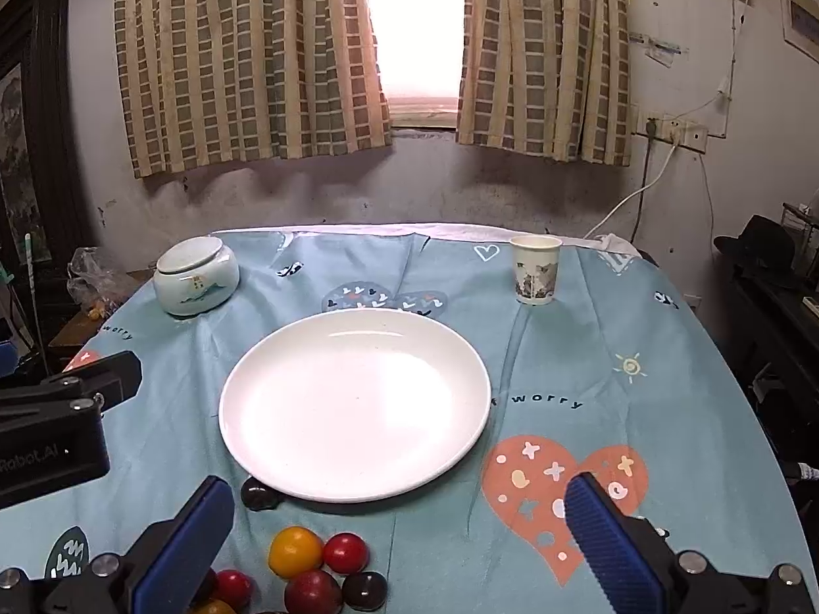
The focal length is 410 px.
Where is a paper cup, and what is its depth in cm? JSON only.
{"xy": [535, 253], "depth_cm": 48.0}
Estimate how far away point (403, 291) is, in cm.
55.9
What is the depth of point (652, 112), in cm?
82.1
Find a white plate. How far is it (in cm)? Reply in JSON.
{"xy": [348, 407], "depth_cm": 39.0}
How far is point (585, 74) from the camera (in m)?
0.706
